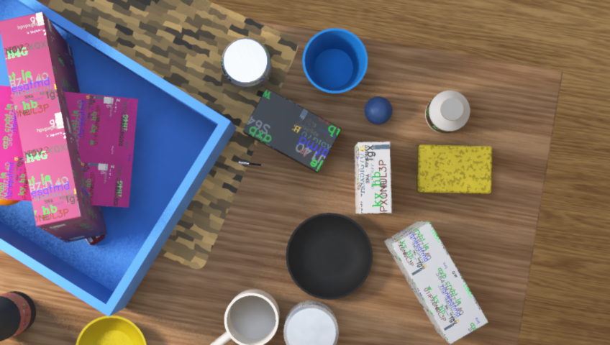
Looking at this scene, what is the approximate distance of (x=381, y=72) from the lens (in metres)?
2.137

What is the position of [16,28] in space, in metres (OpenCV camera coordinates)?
(-0.366, -0.183, 1.912)

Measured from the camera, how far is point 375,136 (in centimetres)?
213.4

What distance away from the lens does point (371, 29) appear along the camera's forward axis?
295.4 cm

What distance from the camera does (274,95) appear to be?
81.32 inches

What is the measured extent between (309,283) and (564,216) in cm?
97.1

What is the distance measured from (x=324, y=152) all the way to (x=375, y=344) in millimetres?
287

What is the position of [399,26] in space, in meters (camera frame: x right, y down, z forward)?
(0.186, -0.286, 2.954)

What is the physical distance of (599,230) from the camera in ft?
9.661

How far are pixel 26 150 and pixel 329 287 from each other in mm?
487

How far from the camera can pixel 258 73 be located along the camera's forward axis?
6.666 feet

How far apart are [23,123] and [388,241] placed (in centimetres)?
51.6

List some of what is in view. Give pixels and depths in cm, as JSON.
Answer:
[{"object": "box", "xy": [49, 127], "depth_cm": 189.1}]

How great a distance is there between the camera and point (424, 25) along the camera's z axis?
9.693 feet

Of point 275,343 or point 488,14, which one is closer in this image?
point 275,343

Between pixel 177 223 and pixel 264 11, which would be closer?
pixel 177 223

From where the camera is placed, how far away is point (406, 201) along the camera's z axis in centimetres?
213.2

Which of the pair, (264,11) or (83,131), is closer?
(83,131)
